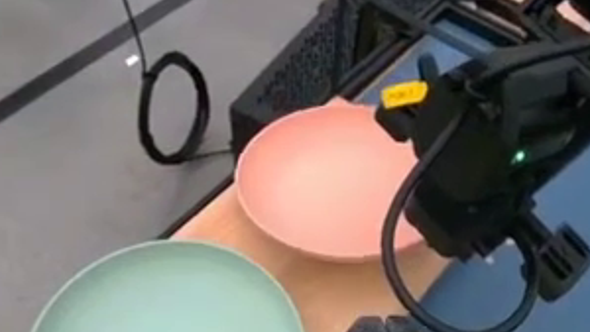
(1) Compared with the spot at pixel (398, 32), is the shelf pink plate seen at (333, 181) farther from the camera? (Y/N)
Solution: N
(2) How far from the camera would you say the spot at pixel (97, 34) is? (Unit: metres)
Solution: The camera is 2.06m from the spot at pixel (97, 34).
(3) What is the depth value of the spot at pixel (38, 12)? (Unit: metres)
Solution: The spot at pixel (38, 12) sits about 2.13m away.
